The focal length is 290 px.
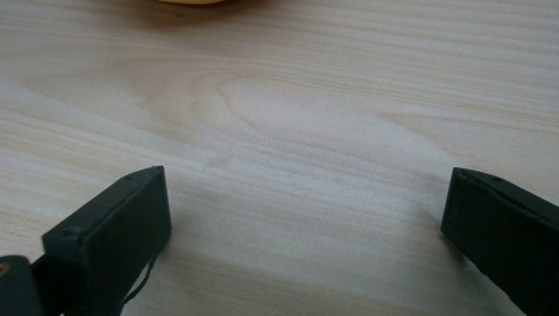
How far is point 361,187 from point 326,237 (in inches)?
0.90

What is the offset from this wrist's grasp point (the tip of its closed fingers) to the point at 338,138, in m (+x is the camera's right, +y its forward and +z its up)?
(0.015, 0.001, 0.014)

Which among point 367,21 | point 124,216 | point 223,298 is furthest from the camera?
point 367,21

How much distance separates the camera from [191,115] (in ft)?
0.39

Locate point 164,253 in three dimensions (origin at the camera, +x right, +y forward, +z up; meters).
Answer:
(-0.038, 0.094, -0.032)

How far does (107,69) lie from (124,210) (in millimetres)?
98

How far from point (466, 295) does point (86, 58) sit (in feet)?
0.59

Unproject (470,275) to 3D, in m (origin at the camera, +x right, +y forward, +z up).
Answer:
(0.061, 0.091, -0.038)

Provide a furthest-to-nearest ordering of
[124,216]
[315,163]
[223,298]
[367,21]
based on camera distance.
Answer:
[367,21], [315,163], [223,298], [124,216]

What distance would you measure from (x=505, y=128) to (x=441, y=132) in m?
0.03

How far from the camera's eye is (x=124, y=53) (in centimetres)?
13.6

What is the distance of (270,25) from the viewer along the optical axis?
0.14 meters

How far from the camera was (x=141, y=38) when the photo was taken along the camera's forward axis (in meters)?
0.14

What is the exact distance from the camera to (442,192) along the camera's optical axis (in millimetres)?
103

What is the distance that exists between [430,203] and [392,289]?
33 mm

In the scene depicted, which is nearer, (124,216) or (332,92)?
(124,216)

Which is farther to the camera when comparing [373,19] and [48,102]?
[373,19]

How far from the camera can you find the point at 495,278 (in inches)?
2.69

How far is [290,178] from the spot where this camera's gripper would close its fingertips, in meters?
0.008

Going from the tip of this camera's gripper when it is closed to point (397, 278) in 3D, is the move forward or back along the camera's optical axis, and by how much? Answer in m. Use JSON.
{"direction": "back", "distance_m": 0.022}

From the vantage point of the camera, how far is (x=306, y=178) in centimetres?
10.6

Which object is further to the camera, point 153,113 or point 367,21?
point 367,21

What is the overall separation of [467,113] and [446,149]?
22 millimetres

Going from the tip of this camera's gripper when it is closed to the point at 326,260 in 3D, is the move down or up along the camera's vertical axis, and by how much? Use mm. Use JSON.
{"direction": "down", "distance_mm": 27}

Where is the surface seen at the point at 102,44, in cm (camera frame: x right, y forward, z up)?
(-8.6, 13.9, 5.6)

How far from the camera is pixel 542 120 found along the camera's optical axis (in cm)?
11.7

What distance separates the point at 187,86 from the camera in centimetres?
12.6
